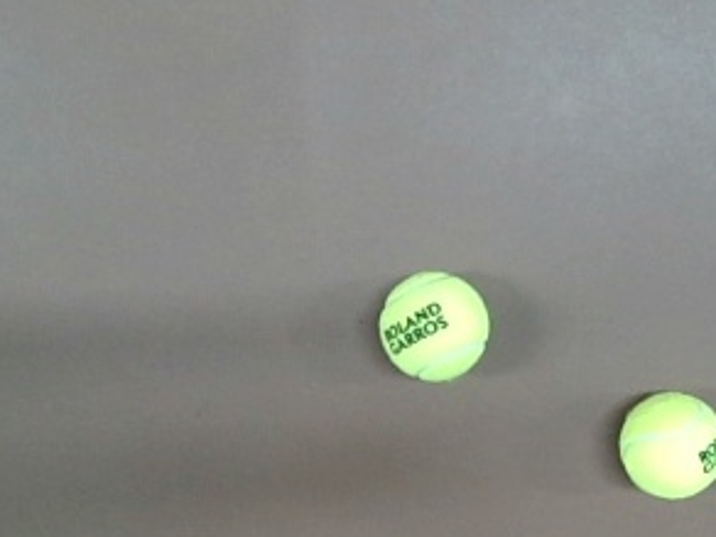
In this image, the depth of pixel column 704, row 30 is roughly fifty-nine centimetres.
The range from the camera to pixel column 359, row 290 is sixty-four centimetres.
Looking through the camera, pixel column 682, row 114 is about fifty-nine centimetres away.
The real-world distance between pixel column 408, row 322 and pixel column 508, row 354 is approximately nine centimetres.
